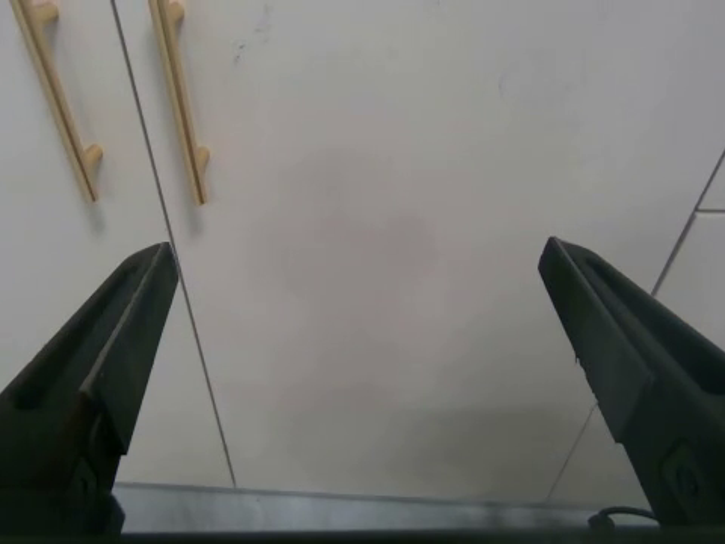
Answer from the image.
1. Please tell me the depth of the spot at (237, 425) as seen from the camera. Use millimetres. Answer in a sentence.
In this image, the depth of the spot at (237, 425) is roughly 539 mm.
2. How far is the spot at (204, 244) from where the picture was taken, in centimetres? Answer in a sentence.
Looking through the camera, the spot at (204, 244) is about 37.9 cm away.
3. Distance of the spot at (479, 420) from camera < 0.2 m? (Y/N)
N
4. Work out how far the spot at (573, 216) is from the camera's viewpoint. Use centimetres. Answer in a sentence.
Relative to the camera, the spot at (573, 216) sits at a depth of 36.4 cm.
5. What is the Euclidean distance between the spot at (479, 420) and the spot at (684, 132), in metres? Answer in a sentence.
The actual distance between the spot at (479, 420) and the spot at (684, 132) is close to 0.330 m.
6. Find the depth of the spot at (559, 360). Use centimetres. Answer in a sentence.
The range from the camera to the spot at (559, 360) is 46.3 cm.
